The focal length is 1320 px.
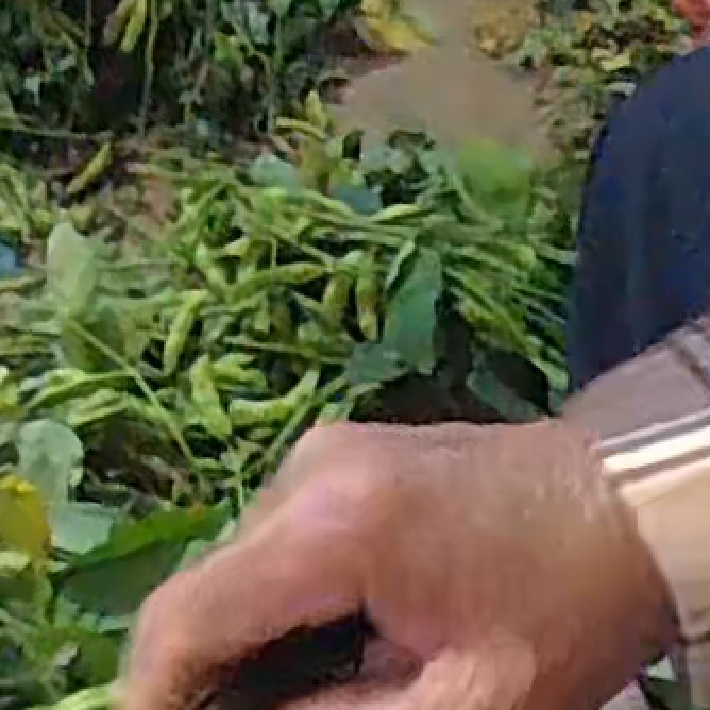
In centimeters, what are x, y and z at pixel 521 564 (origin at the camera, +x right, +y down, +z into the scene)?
(3.3, 4.1, 27.2)

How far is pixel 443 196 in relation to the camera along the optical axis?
36.56 inches

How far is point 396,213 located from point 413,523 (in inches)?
24.22

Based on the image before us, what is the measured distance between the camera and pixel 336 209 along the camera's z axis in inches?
34.05

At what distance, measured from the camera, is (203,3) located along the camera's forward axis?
1184 millimetres

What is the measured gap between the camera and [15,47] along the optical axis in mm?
1116

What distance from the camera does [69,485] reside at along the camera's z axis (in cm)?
60.1

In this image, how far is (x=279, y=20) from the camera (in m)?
1.222

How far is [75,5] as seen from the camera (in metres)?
1.123

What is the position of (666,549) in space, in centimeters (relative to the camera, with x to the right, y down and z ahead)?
(6.3, 3.9, 27.5)

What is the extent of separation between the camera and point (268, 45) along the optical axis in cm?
121.2

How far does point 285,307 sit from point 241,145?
397mm

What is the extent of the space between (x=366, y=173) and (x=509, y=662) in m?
0.691

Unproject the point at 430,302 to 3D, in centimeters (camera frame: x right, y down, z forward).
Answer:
(4.7, -3.3, 82.9)

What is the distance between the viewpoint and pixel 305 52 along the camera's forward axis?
1.250 m

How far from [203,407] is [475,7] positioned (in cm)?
74.4

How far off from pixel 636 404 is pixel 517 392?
560 millimetres

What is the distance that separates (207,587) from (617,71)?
113.8 centimetres
